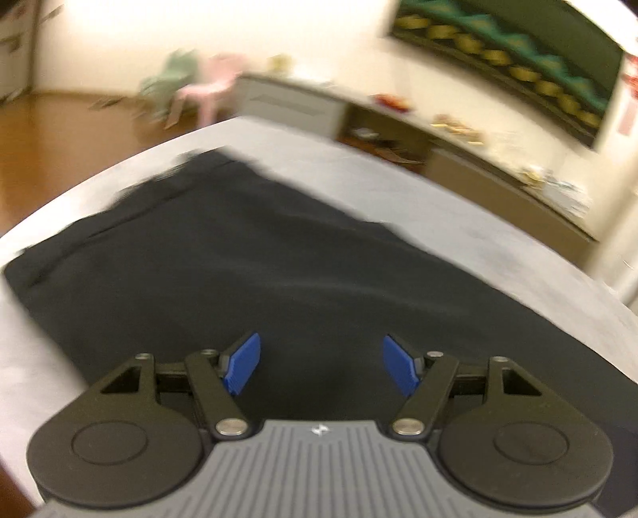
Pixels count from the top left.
Estimate the camera's range to the spot at pixel (179,285). In cm, please. Just the number. -> 22.1
The spot at pixel (355,487) and the spot at pixel (406,146): which one is nearer to the camera? -> spot at pixel (355,487)
Find the distance between the spot at pixel (420,185) and the camera. In cm, please. Just the number. -> 54.8
